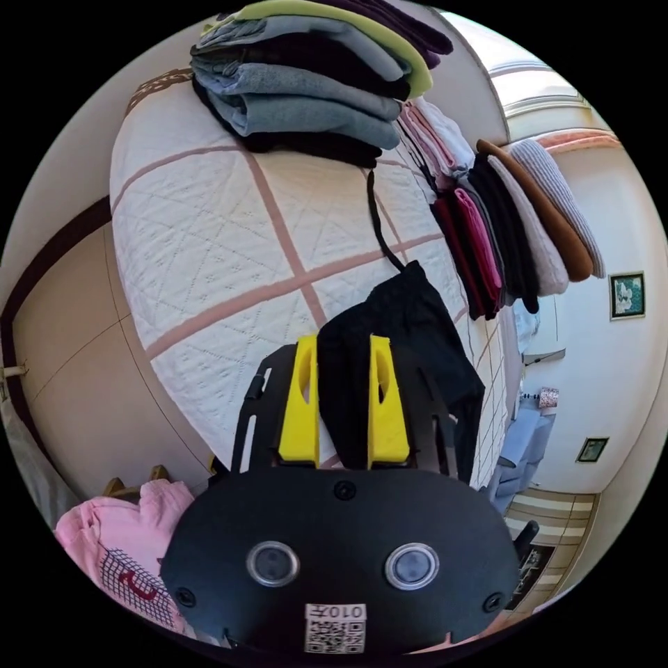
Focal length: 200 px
Q1. Would you say pixel [323, 180] or pixel [202, 397] is farther from the camera?
A1. That would be pixel [323, 180].

Q2. Can you tell how much farther the camera is from pixel [431, 205] than from pixel [255, 302] in inches?
A2. That's about 9 in.

Q3. Estimate depth: pixel [255, 247]. (Unit: inches)
A3. 7 in from the camera.

Q4. Is pixel [181, 278] at a shallower depth than pixel [280, 260]?
A4. Yes

Q5. Can you estimate how far pixel [255, 302] is from pixel [181, 278] in inches?
A5. approx 3 in

